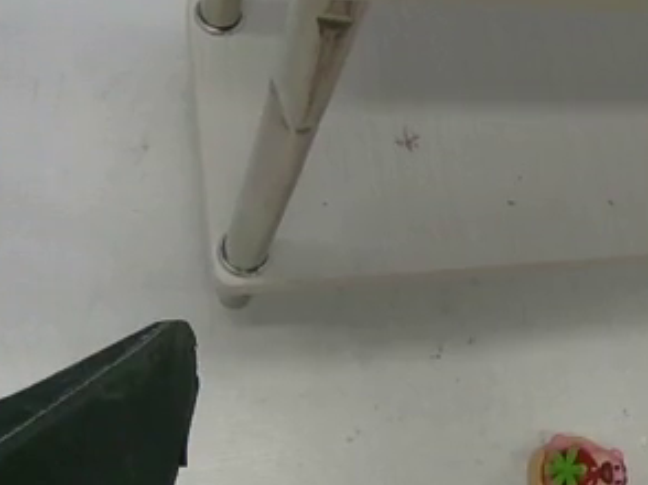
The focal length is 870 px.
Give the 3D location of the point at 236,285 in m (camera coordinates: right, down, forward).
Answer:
(-0.047, 0.024, 0.498)

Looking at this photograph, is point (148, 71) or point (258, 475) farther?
point (148, 71)

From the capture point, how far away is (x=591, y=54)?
0.609 meters

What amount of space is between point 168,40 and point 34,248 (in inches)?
6.74

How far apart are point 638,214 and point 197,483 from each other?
331mm

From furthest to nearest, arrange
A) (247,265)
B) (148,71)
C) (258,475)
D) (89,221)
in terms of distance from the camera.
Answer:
1. (148,71)
2. (89,221)
3. (258,475)
4. (247,265)

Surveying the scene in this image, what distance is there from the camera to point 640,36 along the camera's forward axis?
2.049ft

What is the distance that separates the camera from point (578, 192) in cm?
56.6

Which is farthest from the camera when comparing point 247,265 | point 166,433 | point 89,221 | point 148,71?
point 148,71

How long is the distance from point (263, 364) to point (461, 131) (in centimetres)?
19.6

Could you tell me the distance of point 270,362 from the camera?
0.552 meters

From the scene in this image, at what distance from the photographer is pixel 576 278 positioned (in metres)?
0.615

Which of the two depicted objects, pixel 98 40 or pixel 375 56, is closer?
pixel 375 56

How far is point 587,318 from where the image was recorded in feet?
1.988

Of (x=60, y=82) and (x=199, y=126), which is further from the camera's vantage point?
(x=60, y=82)

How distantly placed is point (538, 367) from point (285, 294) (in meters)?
0.180

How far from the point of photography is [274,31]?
1.844 feet

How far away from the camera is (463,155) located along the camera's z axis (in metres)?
0.558

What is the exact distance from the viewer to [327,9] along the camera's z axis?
27.7 centimetres

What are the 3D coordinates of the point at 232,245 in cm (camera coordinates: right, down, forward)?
(-4.7, 0.2, 47.9)

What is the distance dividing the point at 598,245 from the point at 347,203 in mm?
170

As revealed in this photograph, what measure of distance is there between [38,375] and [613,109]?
1.352 feet

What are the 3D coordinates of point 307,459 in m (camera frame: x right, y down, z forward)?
(-0.009, 0.132, 0.535)
